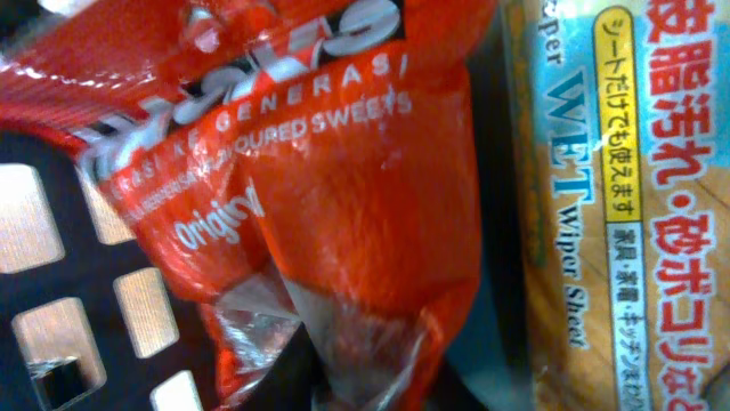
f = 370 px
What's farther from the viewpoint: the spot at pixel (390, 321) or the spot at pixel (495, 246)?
the spot at pixel (495, 246)
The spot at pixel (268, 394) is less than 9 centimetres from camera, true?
yes
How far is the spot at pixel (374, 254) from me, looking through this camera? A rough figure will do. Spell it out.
seven centimetres
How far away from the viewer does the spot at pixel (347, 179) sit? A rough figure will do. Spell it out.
seven centimetres
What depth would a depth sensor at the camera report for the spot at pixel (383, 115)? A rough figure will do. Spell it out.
seven centimetres
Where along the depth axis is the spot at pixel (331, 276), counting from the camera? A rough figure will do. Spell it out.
seven centimetres
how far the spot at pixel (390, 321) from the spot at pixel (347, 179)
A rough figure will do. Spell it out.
three centimetres
